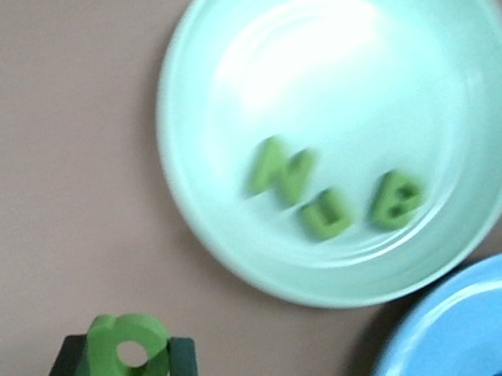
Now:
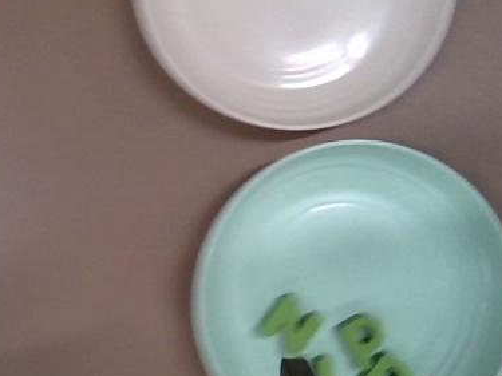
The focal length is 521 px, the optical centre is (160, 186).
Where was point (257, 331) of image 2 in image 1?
[249, 187]
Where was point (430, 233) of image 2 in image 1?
[405, 23]
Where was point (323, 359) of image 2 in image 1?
[328, 193]
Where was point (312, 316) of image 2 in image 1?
[305, 152]
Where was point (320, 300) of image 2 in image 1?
[311, 134]
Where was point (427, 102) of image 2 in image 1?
out of view
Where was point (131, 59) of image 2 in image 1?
out of view
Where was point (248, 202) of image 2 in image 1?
[197, 35]
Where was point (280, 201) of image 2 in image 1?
[233, 28]
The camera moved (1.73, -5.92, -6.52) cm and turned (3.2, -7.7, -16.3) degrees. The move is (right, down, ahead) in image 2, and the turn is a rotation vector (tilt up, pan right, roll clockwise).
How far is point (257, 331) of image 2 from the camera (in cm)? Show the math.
Match in image 1: (249, 187)
Lens distortion: small
With the camera's turn undone = (249, 187) rotated by (-3.2, 7.7, 16.3) degrees = (314, 252)
Parallax in y = 252 - 331 = -79 px
Pixels from centre = 252 - 186 = 66 px
Depth = (focal length * move down - pixels from centre * move ahead) / parallax = (521 * (-5.92) - 66 * (-6.52)) / (-79) = (-3084.32 - (-430.32)) / (-79) = -2654 / (-79) = 33.6 cm
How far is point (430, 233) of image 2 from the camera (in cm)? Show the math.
Match in image 1: (405, 23)
Lens distortion: small
With the camera's turn undone = (405, 23) rotated by (-3.2, 7.7, 16.3) degrees = (528, 132)
Parallax in y = 132 - 233 = -101 px
Pixels from centre = 132 - 186 = -54 px
Depth = (focal length * move down - pixels from centre * move ahead) / parallax = (521 * (-5.92) - (-54) * (-6.52)) / (-101) = (-3084.32 - 352.08) / (-101) = -3436.4 / (-101) = 34.0 cm
